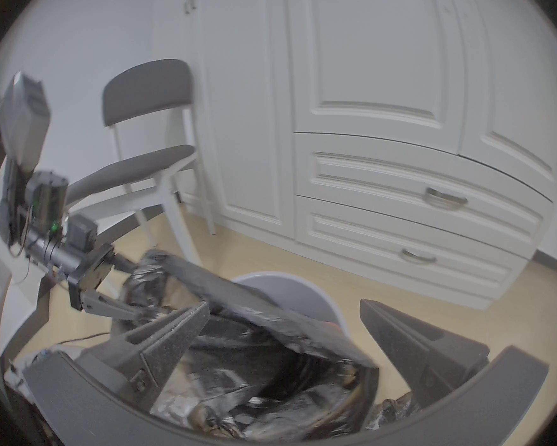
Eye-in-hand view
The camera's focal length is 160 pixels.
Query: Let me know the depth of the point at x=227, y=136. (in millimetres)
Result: I'd estimate 522mm.
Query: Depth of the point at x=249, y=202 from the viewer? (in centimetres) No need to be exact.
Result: Roughly 63cm from the viewpoint.
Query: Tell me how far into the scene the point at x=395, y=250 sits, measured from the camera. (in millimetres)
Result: Maybe 408mm.
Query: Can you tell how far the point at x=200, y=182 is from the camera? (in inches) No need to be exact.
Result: 25in or so.
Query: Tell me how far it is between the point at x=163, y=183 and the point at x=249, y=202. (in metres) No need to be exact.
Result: They're about 0.36m apart.
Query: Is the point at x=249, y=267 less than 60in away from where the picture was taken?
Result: yes
